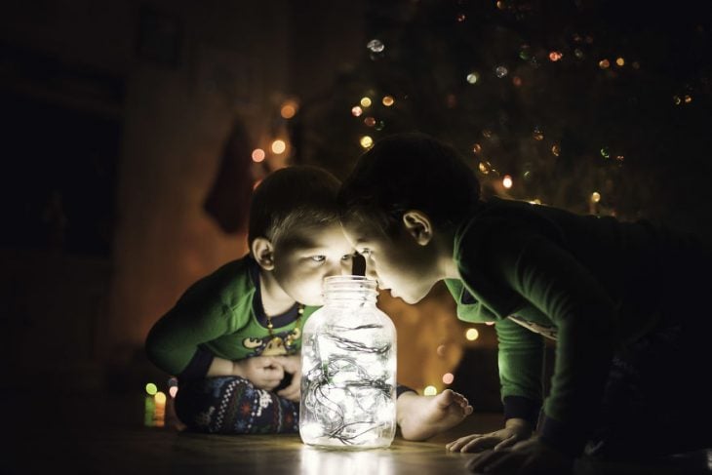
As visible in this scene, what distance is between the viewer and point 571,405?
876mm

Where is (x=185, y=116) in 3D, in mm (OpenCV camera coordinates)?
(-903, -642, 3955)

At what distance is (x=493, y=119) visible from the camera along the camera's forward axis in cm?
198

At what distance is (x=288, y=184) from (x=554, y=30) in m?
0.92

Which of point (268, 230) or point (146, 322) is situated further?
point (146, 322)

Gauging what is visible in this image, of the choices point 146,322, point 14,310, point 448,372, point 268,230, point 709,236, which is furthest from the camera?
point 146,322

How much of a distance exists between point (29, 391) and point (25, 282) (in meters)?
0.66

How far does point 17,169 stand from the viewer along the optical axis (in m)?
3.26

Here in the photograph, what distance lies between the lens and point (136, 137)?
370cm

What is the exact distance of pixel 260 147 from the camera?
421 centimetres

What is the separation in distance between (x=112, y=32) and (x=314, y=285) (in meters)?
2.73

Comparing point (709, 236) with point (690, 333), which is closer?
point (690, 333)

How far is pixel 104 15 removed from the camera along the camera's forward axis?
3.56 meters

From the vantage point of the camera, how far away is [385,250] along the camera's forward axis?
44.8 inches

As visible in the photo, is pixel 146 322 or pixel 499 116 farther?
pixel 146 322

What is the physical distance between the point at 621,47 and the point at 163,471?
143 cm

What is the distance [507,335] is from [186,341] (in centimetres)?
58

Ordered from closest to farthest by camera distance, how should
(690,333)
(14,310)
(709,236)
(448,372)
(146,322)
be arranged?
(690,333) → (709,236) → (448,372) → (14,310) → (146,322)

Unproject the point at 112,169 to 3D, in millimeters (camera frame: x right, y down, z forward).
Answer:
(-1168, -328, 3578)

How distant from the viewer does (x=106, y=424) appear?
151 centimetres

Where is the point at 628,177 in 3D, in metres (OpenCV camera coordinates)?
(0.66, -0.15, 1.80)

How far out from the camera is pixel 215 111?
13.4 feet

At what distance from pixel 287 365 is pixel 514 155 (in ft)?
2.81
